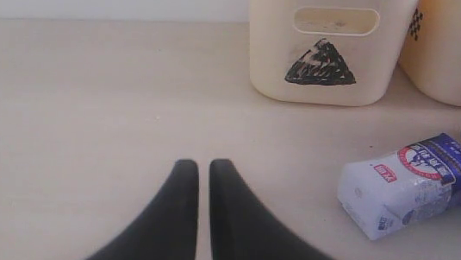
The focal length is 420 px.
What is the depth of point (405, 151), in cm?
34.7
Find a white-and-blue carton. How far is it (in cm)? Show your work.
Pixel: (406, 184)
Opposite edges: (399, 150), (426, 219)
Apparent span = sqrt((426 - 399)^2 + (219 - 150)^2) = 74 px
Physical span ≈ 5.6 cm
Depth = focal length * physical span / apparent span = 420 * 5.6 / 74 = 31.8 cm
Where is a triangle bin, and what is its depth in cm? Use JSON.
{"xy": [329, 15], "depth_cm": 51.9}
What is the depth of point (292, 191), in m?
0.38
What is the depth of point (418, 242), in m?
0.34
